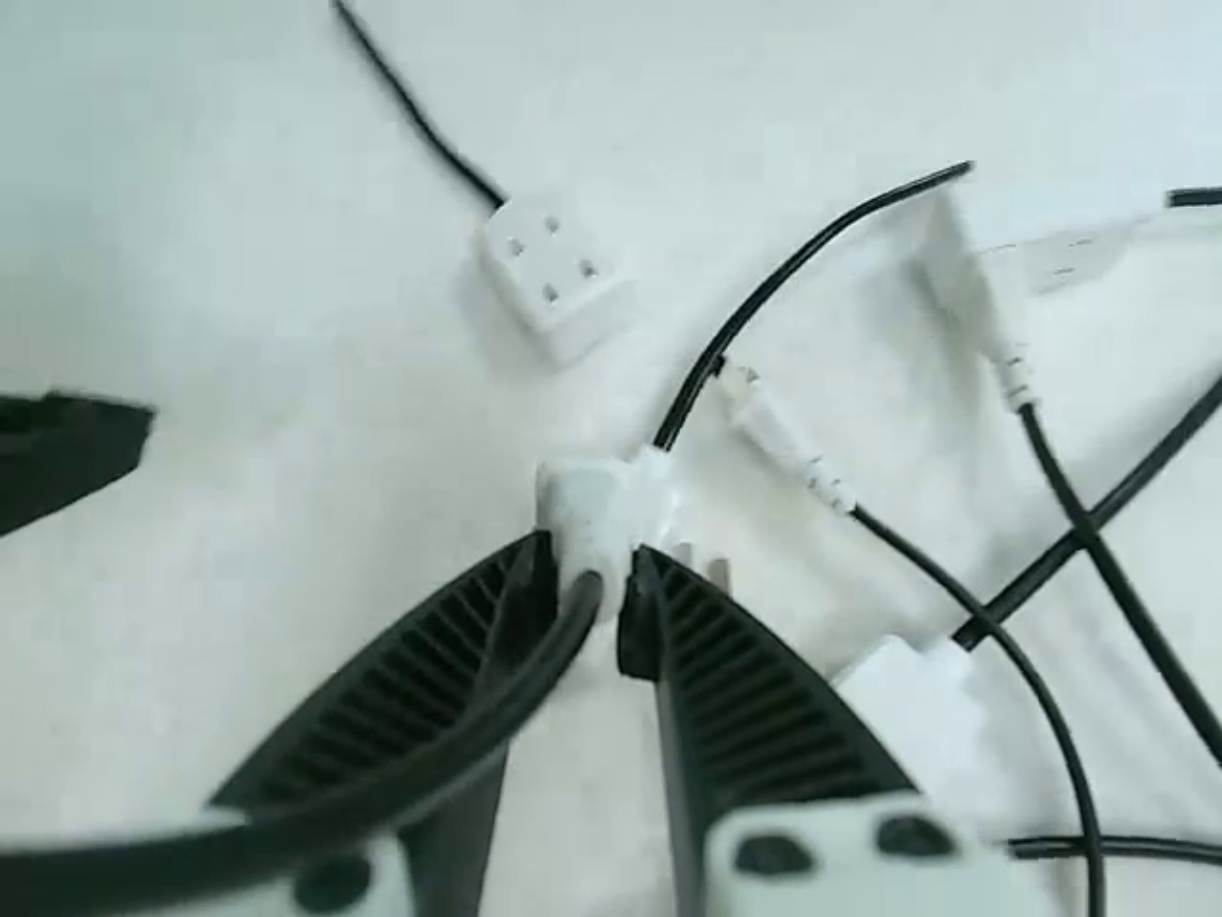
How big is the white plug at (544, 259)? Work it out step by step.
Real span ≈ 5.2 cm
Edge pixels: (500, 207), (607, 335)
Span in pixels = sqrt((607 - 500)^2 + (335 - 207)^2) = 167 px
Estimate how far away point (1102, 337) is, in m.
0.228
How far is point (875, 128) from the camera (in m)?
0.269
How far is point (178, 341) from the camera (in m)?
0.279
